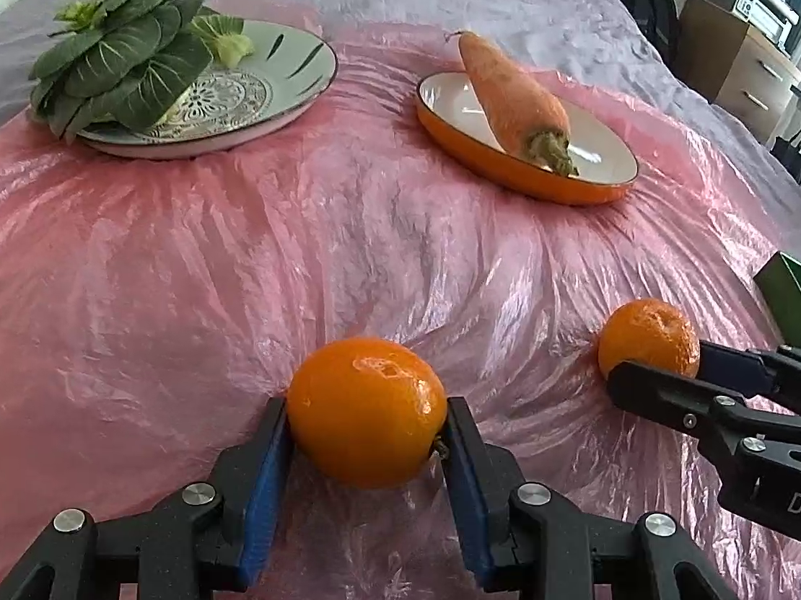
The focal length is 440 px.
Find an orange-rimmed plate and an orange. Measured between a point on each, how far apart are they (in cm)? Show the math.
Orange-rimmed plate: pixel (450, 113), depth ~ 26.9 cm
Orange: pixel (366, 402), depth ~ 9.9 cm
Difference in the image plane ~ 15.5 cm
Depth difference = 26.9 - 9.9 = 17.0 cm
Total distance = sqrt(difference in the image plane**2 + depth difference**2) = sqrt(15.5**2 + 17.0**2) = 23.0 cm
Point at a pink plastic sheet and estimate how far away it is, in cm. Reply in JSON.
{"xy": [61, 327], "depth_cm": 11.8}
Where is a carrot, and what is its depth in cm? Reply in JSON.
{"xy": [526, 116], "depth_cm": 23.7}
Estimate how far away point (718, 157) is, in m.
0.320
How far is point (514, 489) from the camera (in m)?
0.079
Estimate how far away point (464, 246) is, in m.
0.192
